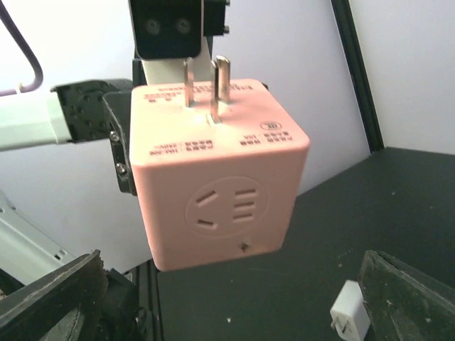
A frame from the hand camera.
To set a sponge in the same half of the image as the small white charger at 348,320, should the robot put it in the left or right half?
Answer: Right.
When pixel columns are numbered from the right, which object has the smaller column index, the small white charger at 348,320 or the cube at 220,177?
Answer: The small white charger.
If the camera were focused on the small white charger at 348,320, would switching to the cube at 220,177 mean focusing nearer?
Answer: Yes.
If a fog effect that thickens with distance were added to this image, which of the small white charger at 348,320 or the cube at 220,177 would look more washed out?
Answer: The small white charger.
